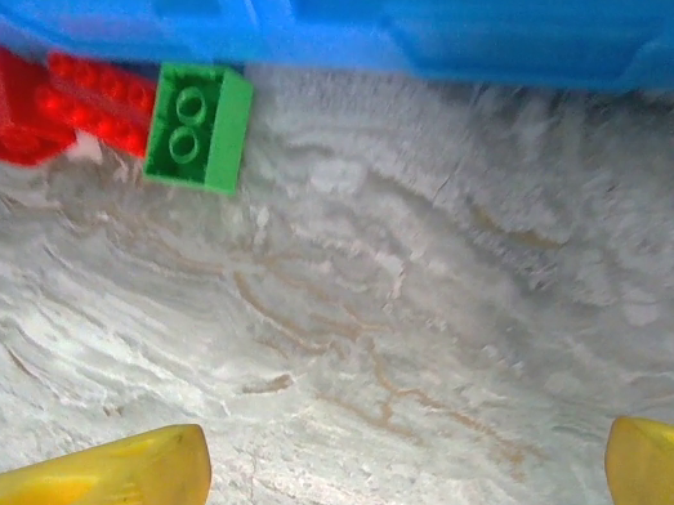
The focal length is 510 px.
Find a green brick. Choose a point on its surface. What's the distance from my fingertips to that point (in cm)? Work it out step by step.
Where the fingertips would meet: pixel (408, 447), depth ≈ 9.3 cm
Green brick: pixel (195, 128), depth ≈ 20.4 cm
Forward = object depth − fingertip depth = 20.4 − 9.3 = 11.1 cm
Right of the fingertips ≈ -8.5 cm
Down from the fingertips ≈ -8.8 cm
Straight-line distance = √(forward² + right² + down²) = √(11.1² + (-8.5)² + (-8.8)²) = 16.5 cm
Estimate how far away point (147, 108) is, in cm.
20.8
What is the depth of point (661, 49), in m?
0.129
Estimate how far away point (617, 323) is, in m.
0.177
